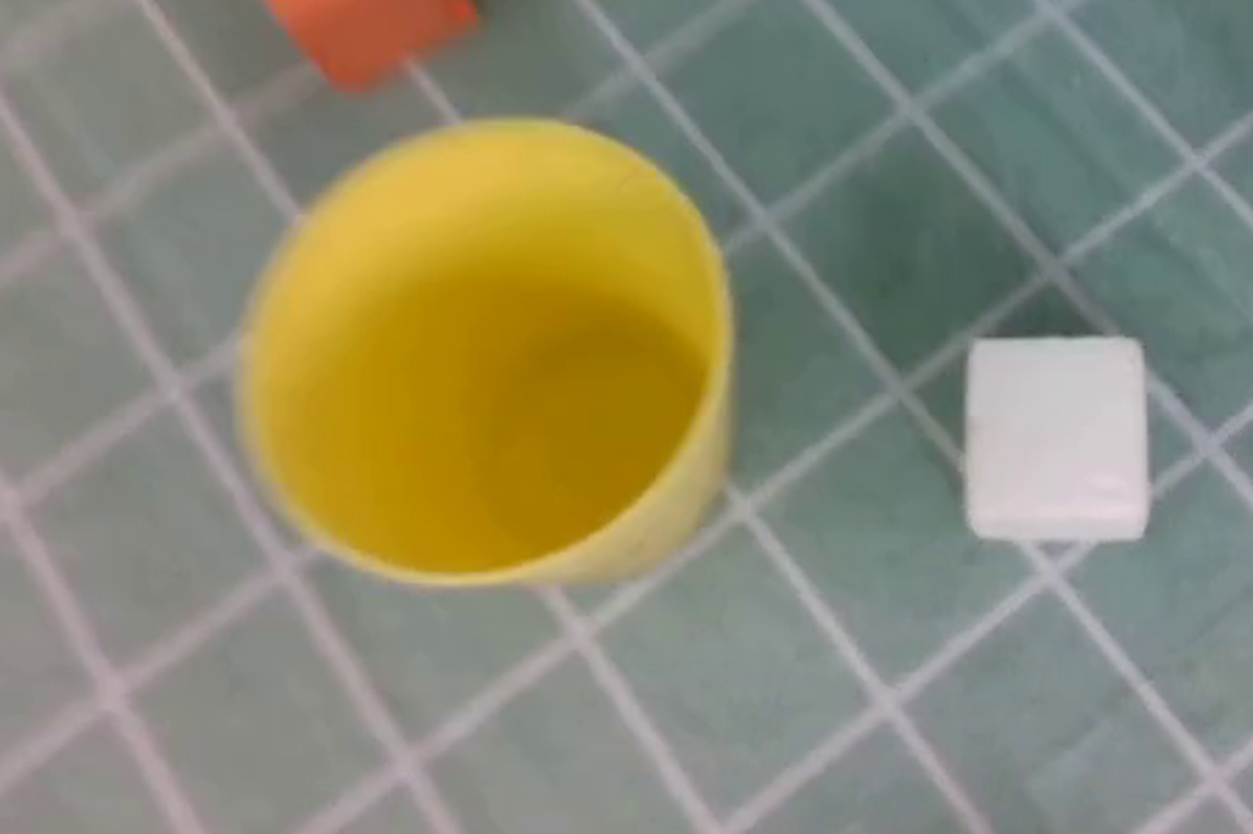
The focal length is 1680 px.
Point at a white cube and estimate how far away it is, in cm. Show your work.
Location: (1053, 403)
Edges: (1057, 338), (1057, 539)
Apparent span = 539 - 338 = 201 px
Real span ≈ 3.8 cm
Depth = focal length × real span / apparent span = 1680 × 3.8 / 201 = 31.8 cm
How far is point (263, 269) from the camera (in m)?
0.372
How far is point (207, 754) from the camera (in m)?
0.334
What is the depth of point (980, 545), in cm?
34.0
